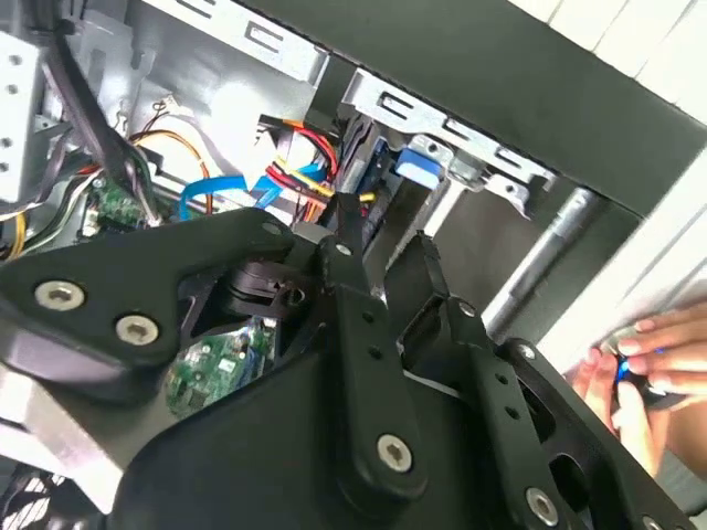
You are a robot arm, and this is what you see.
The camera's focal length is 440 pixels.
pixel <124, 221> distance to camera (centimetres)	32.7
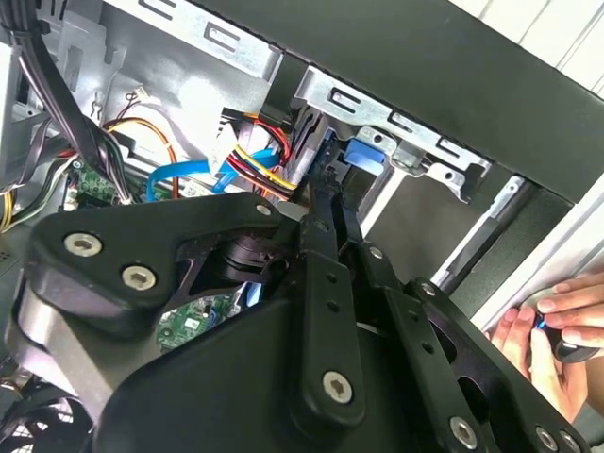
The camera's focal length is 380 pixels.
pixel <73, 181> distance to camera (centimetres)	30.2
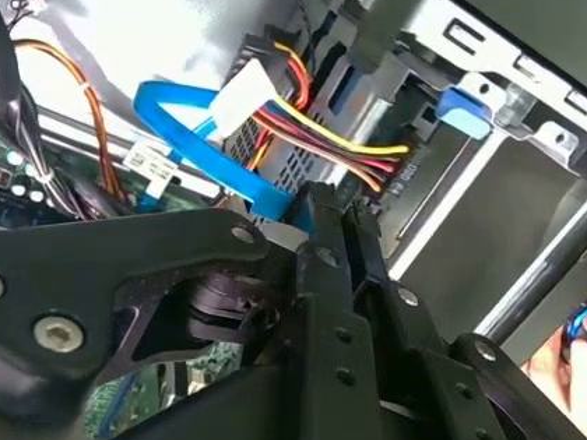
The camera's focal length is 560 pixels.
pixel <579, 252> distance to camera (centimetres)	19.2
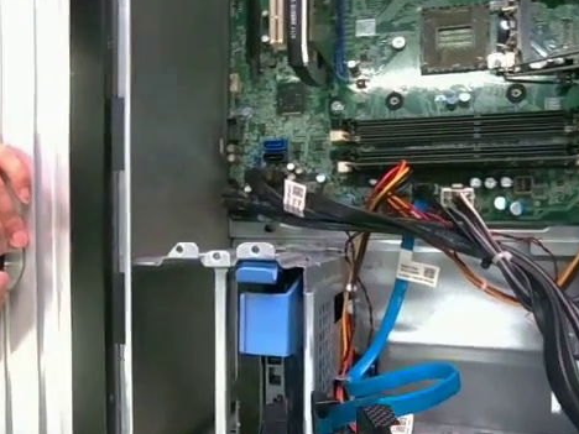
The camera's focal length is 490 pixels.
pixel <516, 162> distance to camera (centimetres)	29.4
